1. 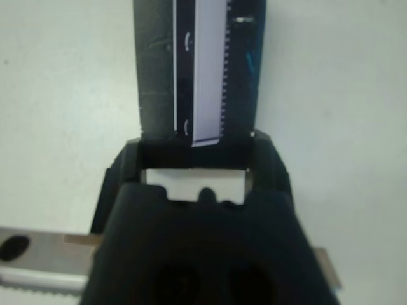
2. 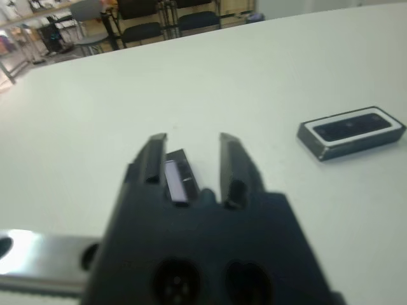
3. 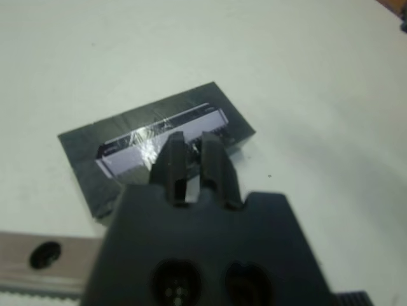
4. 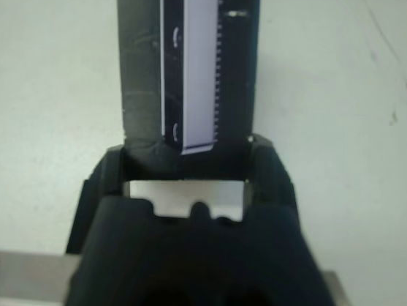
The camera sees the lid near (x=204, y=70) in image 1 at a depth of 0.084 m.
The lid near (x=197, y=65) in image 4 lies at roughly 0.085 m from the camera.
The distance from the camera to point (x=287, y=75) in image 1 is 0.126 m.
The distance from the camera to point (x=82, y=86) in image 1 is 0.136 m.
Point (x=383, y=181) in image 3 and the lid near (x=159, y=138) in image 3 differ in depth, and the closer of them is the lid near (x=159, y=138) in image 3.
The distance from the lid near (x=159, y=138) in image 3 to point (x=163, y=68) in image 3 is 0.097 m.
